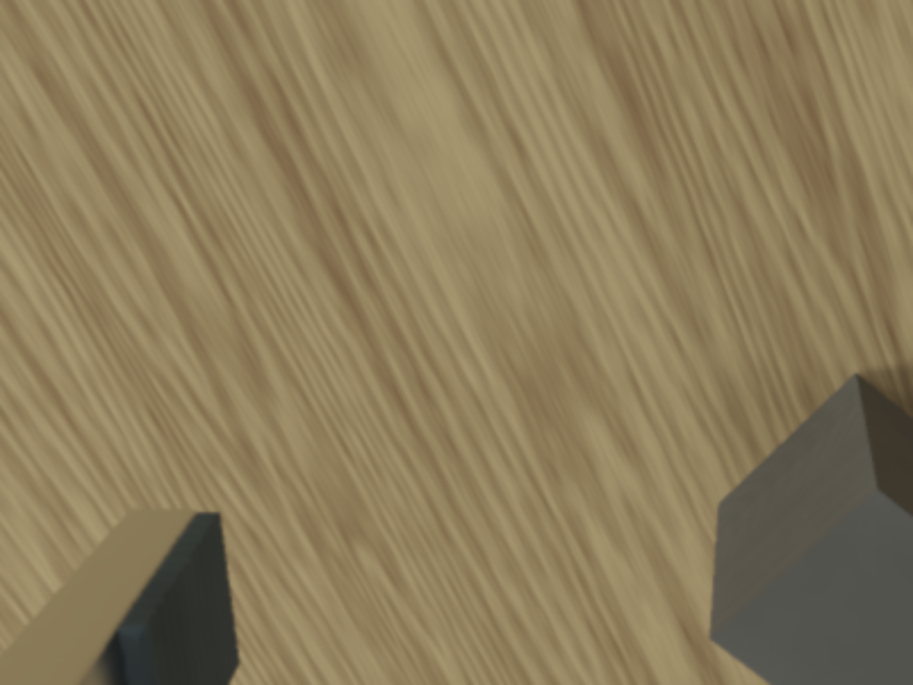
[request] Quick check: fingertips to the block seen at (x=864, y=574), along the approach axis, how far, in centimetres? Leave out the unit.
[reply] 4.7
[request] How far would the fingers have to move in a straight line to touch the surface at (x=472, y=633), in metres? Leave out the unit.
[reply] 0.128
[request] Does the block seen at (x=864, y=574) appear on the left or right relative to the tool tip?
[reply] right
